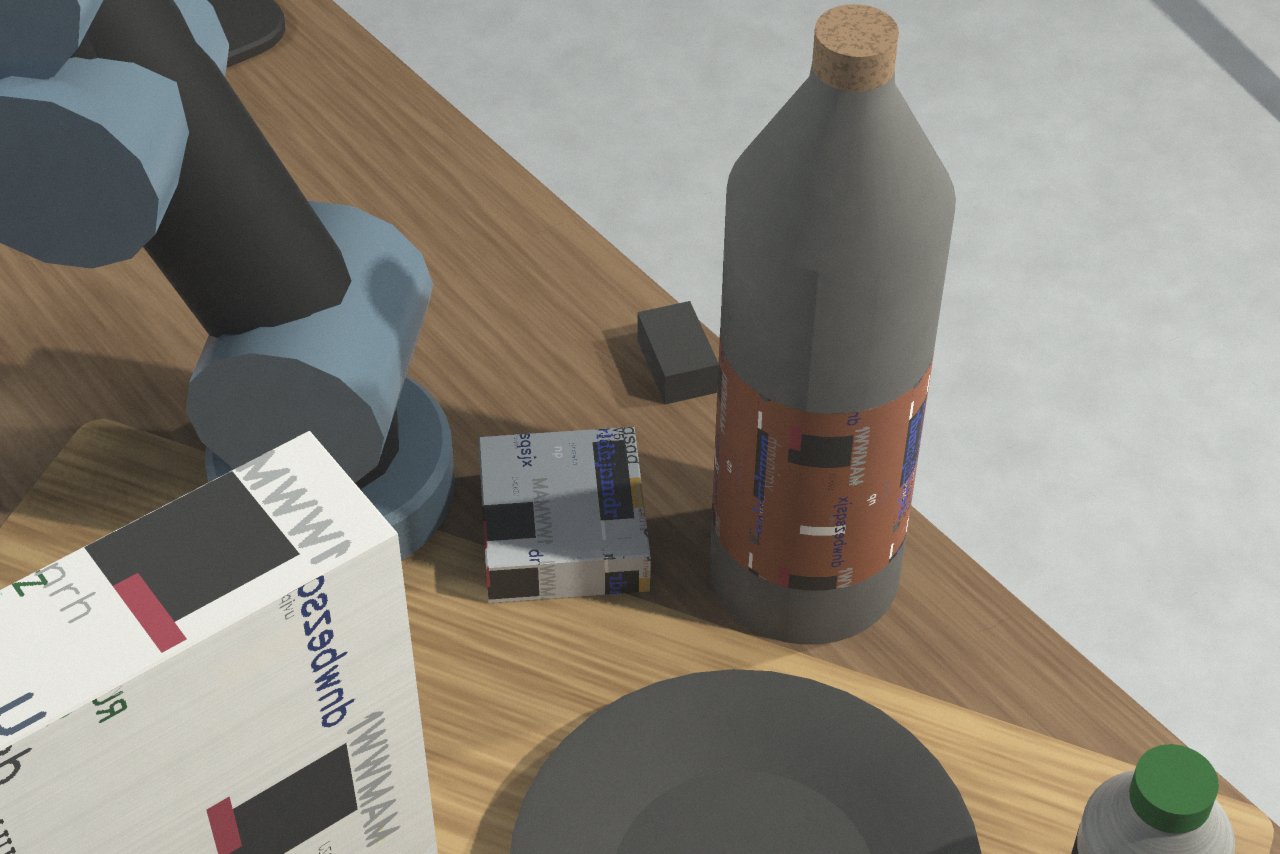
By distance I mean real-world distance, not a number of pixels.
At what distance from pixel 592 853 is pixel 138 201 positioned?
0.321 meters

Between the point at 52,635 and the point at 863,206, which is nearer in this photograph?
the point at 52,635

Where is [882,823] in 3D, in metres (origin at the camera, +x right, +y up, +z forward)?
(0.101, -0.165, 0.917)

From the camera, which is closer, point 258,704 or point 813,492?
point 258,704

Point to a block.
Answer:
[677,352]

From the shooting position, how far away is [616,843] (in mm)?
914

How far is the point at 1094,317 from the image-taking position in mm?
2242

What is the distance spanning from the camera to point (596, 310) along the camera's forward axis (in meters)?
1.129

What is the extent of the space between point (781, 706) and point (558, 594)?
0.396 ft

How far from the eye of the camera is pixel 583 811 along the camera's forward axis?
91.6 centimetres

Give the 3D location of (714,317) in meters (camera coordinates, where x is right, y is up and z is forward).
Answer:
(0.076, 0.112, 2.240)

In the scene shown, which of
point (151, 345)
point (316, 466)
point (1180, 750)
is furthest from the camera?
point (151, 345)

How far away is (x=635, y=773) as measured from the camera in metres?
0.931

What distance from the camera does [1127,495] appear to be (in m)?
2.085

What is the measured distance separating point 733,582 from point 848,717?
0.274ft

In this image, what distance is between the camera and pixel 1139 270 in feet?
7.506

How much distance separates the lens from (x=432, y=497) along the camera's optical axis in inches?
39.63

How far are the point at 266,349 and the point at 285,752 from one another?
265 mm
